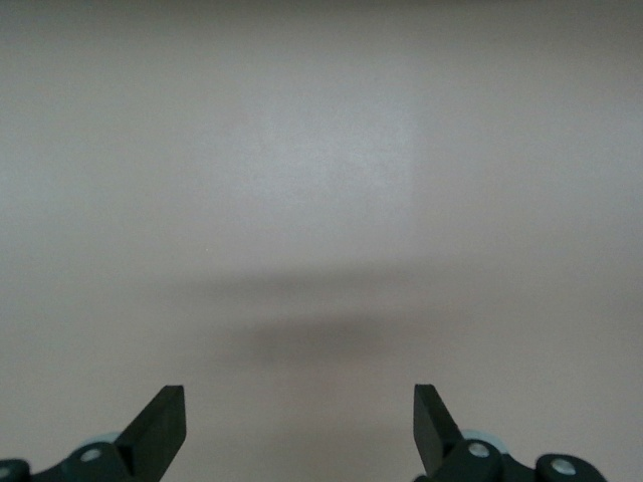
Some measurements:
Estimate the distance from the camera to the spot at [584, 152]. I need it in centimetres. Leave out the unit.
50.8
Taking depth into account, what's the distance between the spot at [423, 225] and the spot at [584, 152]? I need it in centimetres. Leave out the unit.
23.2
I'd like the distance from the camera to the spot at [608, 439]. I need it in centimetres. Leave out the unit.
54.3
